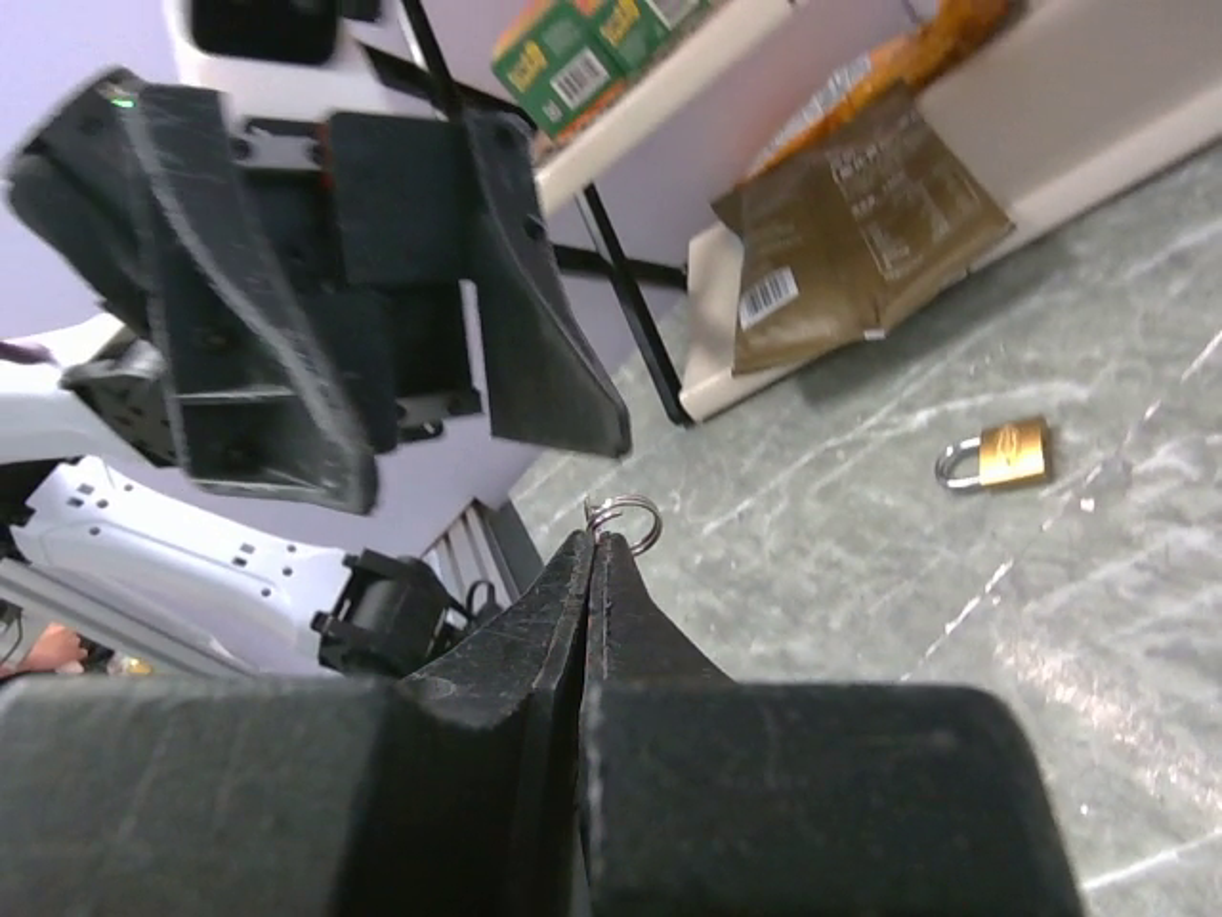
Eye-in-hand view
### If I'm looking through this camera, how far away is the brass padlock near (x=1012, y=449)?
I'd estimate 38.0 centimeters.

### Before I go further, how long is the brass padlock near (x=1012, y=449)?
Best guess, 6.2 centimeters.

